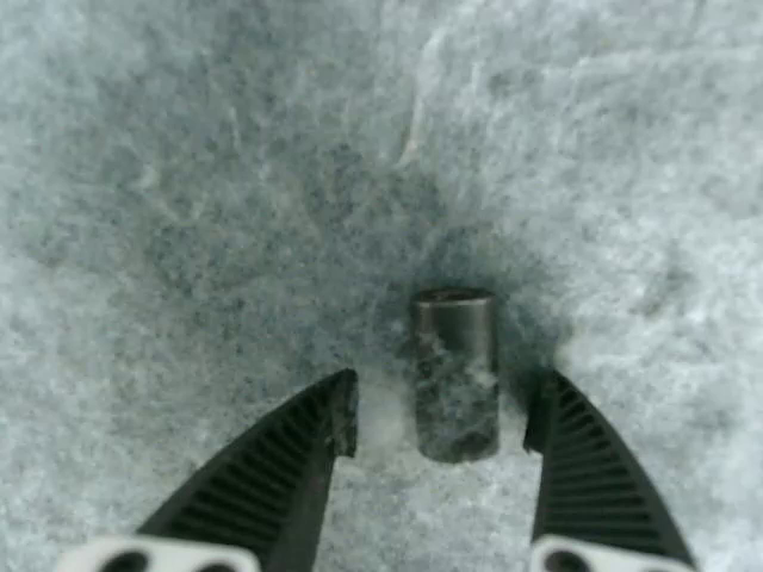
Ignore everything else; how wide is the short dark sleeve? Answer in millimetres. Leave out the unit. 17
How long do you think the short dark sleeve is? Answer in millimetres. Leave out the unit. 37
